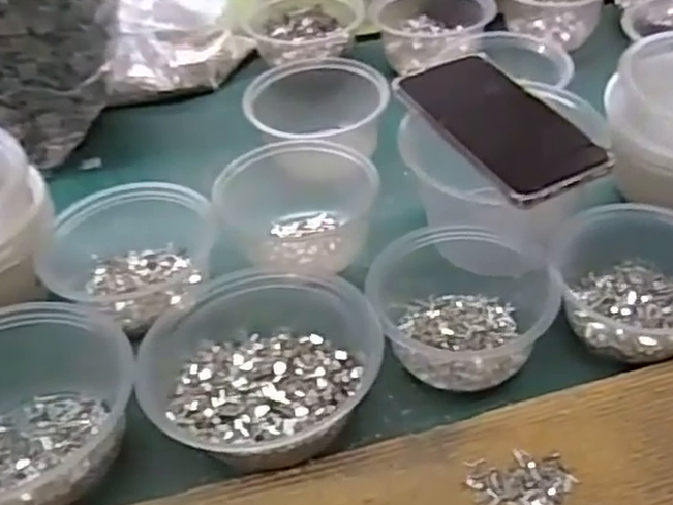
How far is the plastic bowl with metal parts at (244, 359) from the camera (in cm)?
45.7
